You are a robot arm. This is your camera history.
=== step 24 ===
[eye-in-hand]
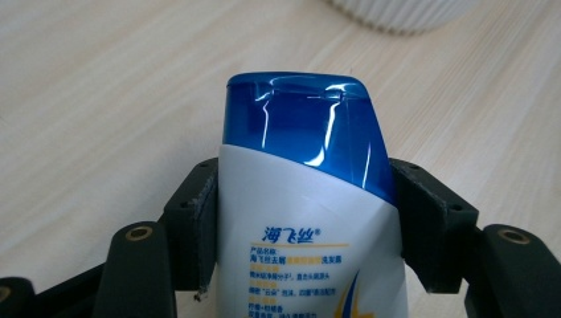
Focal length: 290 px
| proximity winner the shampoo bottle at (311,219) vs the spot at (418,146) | The shampoo bottle at (311,219). |
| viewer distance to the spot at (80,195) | 13.7 centimetres. |
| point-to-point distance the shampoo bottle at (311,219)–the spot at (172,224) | 3.5 centimetres. |
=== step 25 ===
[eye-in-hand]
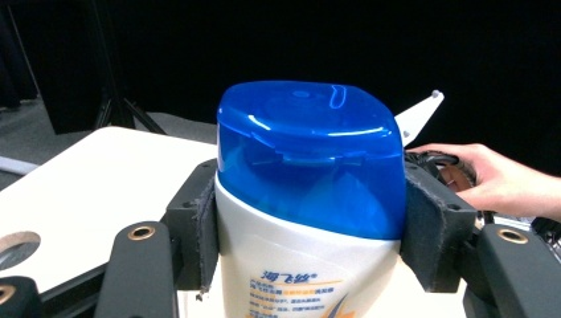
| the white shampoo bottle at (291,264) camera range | 7.4 centimetres. |
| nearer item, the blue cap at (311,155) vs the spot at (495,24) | The blue cap at (311,155). |
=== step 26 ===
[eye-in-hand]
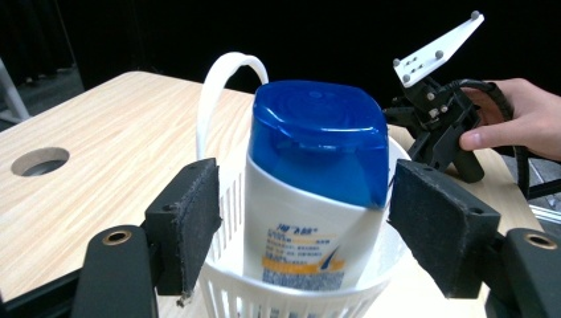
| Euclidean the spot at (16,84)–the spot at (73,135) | 188.4 centimetres. |
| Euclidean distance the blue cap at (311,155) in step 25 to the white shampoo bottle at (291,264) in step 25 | 2.9 centimetres. |
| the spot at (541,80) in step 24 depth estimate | 19.2 centimetres. |
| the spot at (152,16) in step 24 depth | 17.2 centimetres. |
